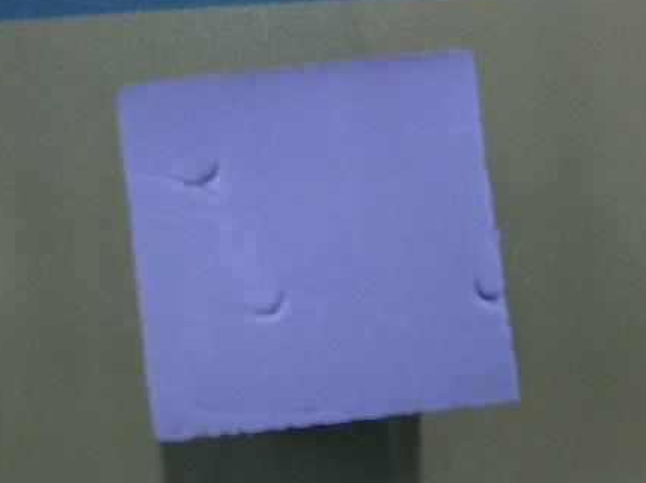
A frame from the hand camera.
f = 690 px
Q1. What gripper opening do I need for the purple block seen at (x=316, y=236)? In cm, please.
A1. 6.0 cm

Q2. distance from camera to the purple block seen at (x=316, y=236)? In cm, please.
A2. 11.6 cm

